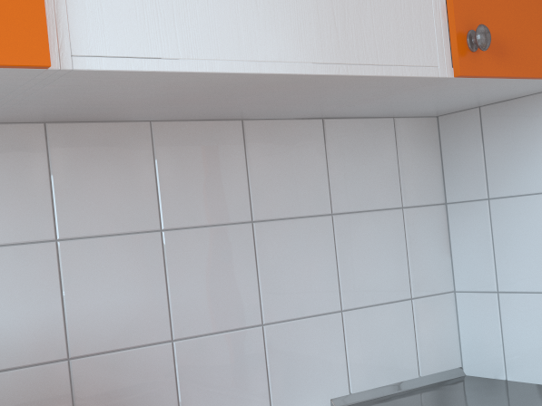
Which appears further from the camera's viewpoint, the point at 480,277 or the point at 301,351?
the point at 480,277

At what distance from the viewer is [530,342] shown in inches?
62.7

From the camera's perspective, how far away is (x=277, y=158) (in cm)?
149

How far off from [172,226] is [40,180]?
0.79 ft

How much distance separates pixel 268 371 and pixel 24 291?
48cm

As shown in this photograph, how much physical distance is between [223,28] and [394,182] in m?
0.73

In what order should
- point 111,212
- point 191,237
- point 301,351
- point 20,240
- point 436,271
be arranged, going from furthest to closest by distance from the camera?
point 436,271 > point 301,351 > point 191,237 > point 111,212 > point 20,240

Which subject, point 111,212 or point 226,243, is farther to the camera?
point 226,243

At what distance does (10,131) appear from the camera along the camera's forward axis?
120cm

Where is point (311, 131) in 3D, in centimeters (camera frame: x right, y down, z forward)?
(8, -13, 155)

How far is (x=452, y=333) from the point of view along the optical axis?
1.73m

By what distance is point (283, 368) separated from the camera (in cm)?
146

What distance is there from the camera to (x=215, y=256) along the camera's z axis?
1.39 m

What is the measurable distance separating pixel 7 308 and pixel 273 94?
20.2 inches

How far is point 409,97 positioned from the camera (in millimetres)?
1422

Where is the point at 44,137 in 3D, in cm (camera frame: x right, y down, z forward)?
(-35, -10, 123)

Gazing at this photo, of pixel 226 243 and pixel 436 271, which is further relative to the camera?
pixel 436 271

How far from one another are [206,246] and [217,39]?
18.4 inches

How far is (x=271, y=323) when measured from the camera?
146 cm

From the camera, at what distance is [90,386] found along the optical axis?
4.06 feet

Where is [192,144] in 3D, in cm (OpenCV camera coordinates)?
(-14, -10, 139)

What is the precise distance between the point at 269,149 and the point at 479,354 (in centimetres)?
63

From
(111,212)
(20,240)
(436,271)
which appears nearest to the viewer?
(20,240)
